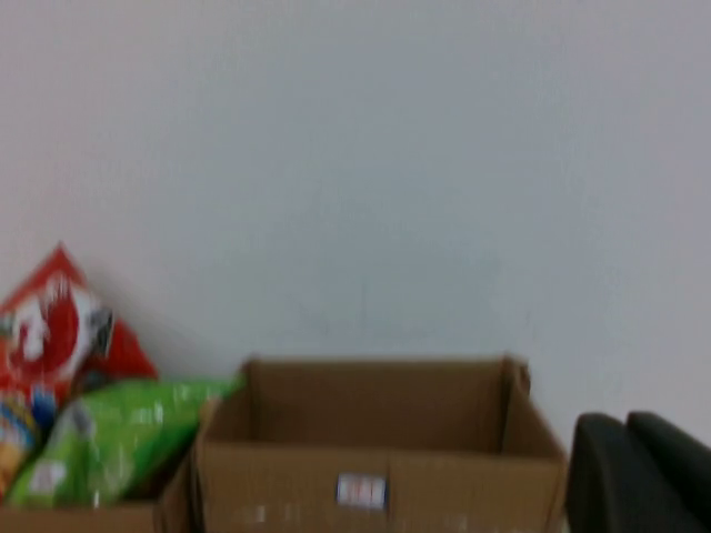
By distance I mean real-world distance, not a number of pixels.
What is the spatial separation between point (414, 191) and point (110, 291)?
0.315 meters

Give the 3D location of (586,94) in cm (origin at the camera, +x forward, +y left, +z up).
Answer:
(57.7, -19.8, 15.8)

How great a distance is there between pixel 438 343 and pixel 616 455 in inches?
22.09

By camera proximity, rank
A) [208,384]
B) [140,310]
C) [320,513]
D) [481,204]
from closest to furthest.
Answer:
[320,513] < [208,384] < [481,204] < [140,310]

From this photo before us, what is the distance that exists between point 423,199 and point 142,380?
292 mm

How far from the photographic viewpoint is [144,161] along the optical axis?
62.7 centimetres

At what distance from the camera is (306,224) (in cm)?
63.1

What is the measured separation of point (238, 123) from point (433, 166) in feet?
0.591

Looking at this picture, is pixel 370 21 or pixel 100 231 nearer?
pixel 370 21

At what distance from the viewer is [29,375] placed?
507mm

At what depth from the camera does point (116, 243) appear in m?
0.653

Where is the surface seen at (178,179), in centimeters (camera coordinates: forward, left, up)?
(62.9, 16.3, 9.5)

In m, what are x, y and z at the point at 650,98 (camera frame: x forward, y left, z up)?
(0.574, -0.251, 0.155)

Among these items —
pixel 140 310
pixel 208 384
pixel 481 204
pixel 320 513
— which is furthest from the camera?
pixel 140 310

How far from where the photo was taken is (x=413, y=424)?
66.6 cm

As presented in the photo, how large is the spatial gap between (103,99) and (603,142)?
44.5 centimetres

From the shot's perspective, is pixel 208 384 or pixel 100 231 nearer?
pixel 208 384

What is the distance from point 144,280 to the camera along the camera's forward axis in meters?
0.662

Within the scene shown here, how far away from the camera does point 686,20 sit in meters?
0.555

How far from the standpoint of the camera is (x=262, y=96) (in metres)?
0.601

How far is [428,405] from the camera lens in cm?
66.0

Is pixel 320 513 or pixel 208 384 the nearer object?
pixel 320 513

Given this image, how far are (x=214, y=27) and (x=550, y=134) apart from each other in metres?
0.306
